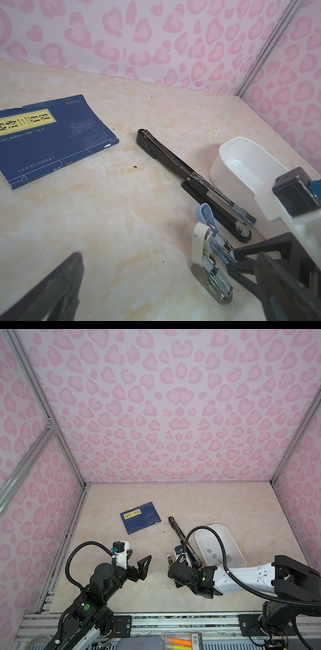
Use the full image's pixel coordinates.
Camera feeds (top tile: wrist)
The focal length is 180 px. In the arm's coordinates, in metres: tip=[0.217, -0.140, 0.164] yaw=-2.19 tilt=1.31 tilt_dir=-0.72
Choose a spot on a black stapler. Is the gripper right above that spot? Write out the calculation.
Black stapler: at (195, 180)
Going straight down, the gripper lands at: (114, 318)
Gap right in the picture ≈ 0.108 m
Gap up in the picture ≈ 0.190 m
Picture right, in the arm's axes = (cos(yaw), sin(yaw)) = (cos(-2.19), sin(-2.19)) = (-0.580, -0.814)
Picture up, in the arm's axes = (-sin(yaw), cos(yaw)) = (0.814, -0.580)
Move = gap right * picture right + gap up * picture up = 0.108 * (-0.580, -0.814) + 0.190 * (0.814, -0.580) = (0.092, -0.198) m
New position = tip + move = (0.217, -0.140) + (0.092, -0.198) = (0.309, -0.338) m
Length of the move = sqrt(0.092^2 + (-0.198)^2) = 0.218 m
Lined up (within 0.02 m)? 0.218 >= 0.02, so no
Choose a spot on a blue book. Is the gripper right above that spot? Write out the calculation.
Blue book: at (42, 139)
Going straight down, the gripper lands at: (114, 318)
Gap right in the picture ≈ -0.162 m
Gap up in the picture ≈ 0.208 m
Picture right, in the arm's axes = (cos(yaw), sin(yaw)) = (cos(-2.19), sin(-2.19)) = (-0.580, -0.814)
Picture up, in the arm's axes = (-sin(yaw), cos(yaw)) = (0.814, -0.580)
Move = gap right * picture right + gap up * picture up = -0.162 * (-0.580, -0.814) + 0.208 * (0.814, -0.580) = (0.263, 0.011) m
New position = tip + move = (0.217, -0.140) + (0.263, 0.011) = (0.480, -0.129) m
Length of the move = sqrt(0.263^2 + 0.011^2) = 0.263 m
Lined up (within 0.02 m)? 0.263 >= 0.02, so no
